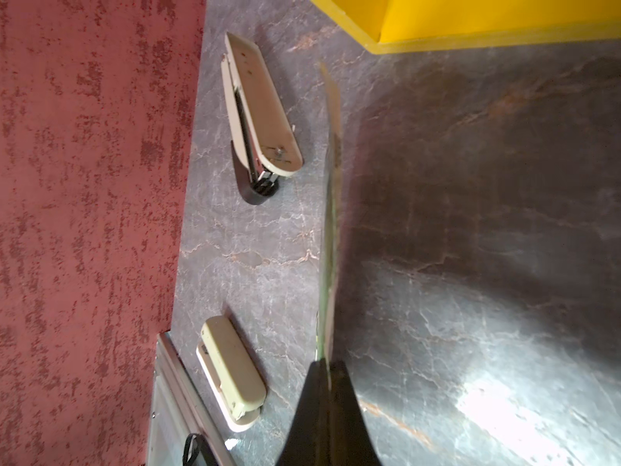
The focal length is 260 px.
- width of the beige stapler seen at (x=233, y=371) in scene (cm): 5.0
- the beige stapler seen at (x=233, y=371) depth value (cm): 24.8
